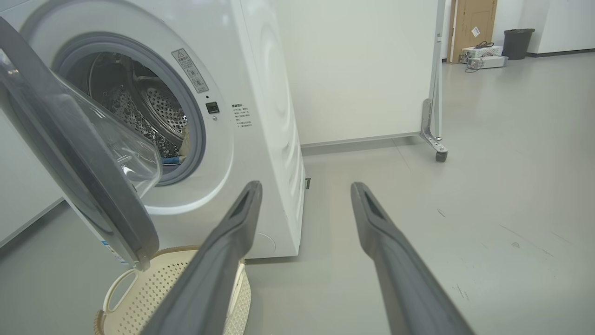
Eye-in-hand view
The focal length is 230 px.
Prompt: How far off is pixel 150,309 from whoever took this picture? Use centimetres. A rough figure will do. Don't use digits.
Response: fifty-two centimetres

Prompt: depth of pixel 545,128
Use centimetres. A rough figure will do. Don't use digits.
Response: one hundred one centimetres

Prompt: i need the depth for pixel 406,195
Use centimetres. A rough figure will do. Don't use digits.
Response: seventy-nine centimetres

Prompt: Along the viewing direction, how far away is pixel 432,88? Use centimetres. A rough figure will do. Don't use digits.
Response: ninety-one centimetres

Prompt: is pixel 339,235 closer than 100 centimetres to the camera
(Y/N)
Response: Y

